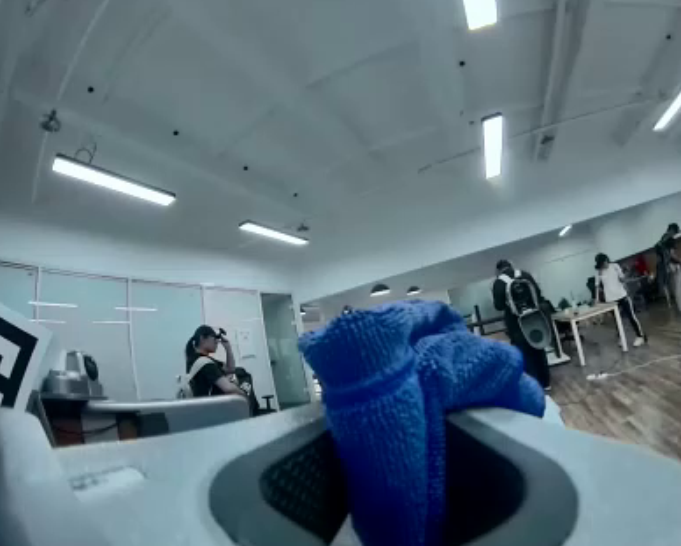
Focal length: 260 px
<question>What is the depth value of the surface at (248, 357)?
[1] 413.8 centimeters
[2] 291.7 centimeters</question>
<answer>1</answer>
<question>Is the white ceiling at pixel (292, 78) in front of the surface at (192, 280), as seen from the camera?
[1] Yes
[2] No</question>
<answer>1</answer>
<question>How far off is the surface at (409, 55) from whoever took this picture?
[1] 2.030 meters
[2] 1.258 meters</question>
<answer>1</answer>
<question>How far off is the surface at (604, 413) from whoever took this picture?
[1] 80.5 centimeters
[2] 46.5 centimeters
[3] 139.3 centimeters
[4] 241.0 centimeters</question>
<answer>3</answer>
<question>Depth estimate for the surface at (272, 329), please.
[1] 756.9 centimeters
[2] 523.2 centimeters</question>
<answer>2</answer>
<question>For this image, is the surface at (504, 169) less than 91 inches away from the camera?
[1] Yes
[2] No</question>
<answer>2</answer>
